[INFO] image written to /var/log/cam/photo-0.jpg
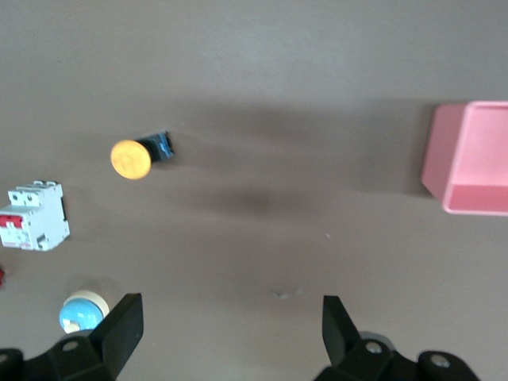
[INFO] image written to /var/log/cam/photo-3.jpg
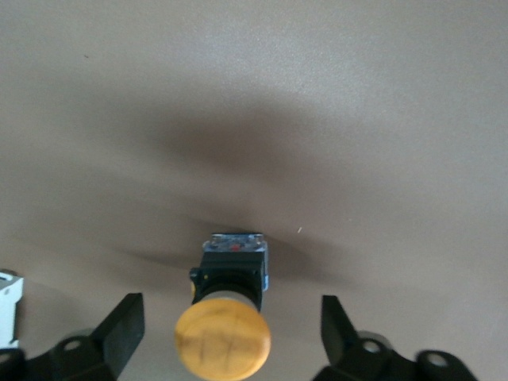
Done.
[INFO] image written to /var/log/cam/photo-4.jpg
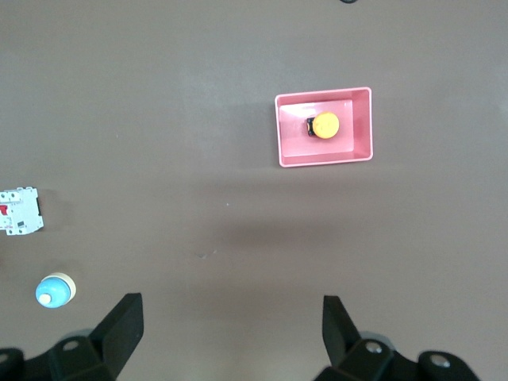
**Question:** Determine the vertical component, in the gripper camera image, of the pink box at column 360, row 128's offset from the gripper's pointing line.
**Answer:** Up: 4.9 in

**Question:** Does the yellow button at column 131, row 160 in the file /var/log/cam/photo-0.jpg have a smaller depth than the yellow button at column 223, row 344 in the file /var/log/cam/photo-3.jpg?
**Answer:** No

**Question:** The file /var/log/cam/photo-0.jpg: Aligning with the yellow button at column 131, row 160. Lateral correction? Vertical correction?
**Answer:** Left: 4.3 in and up: 2.9 in

